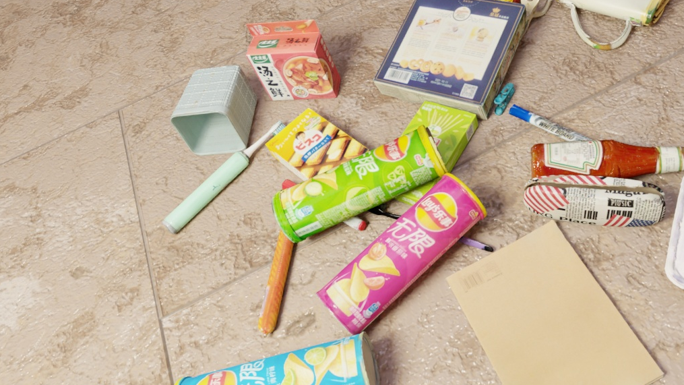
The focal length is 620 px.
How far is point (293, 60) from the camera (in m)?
0.920
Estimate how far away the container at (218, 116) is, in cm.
94.2
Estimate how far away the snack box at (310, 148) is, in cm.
88.4
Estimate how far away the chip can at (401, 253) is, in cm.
72.6
